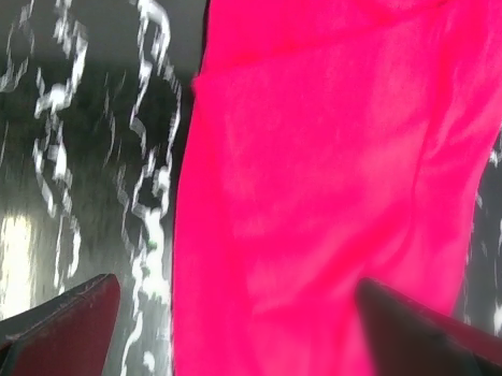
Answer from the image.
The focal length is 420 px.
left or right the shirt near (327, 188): right
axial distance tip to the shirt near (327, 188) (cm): 14.3
